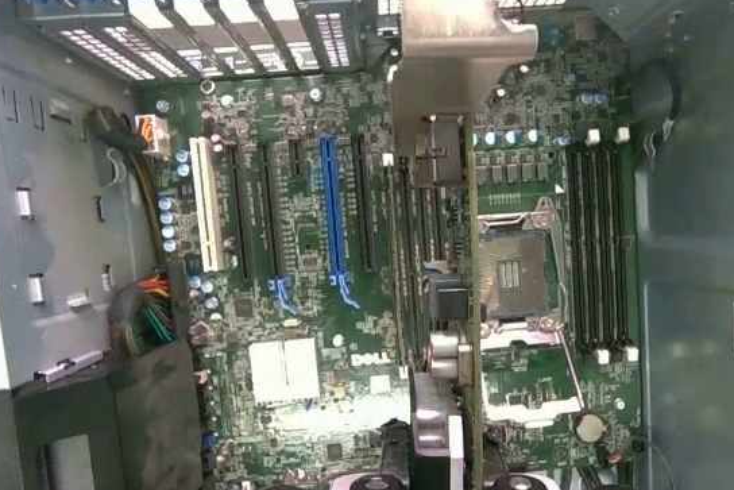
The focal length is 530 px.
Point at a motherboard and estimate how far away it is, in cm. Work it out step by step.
Position in the image: (284, 189)
Opposite edges: (190, 295), (634, 237)
Size in the image = √((634 − 190)² + (295 − 237)²) = 448 px
Physical size ≈ 30.3 cm
Depth = focal length × physical size ÷ size in the image = 530 × 30.3 ÷ 448 = 35.8 cm
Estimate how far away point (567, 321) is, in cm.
36.9
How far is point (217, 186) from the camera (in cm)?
35.1
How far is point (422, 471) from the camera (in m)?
0.116
